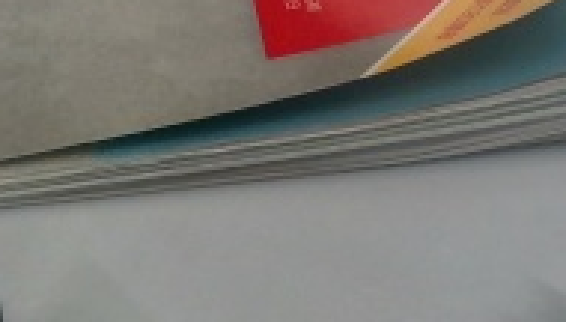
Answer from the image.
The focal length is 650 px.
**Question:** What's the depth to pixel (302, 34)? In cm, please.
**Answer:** 12.6cm

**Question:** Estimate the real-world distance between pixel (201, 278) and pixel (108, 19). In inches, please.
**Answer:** 2.2in

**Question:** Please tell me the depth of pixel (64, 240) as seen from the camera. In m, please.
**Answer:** 0.106m

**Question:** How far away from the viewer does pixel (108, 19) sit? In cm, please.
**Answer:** 12.8cm

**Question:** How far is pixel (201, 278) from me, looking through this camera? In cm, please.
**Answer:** 10.4cm

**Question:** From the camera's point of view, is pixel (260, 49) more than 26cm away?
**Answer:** No

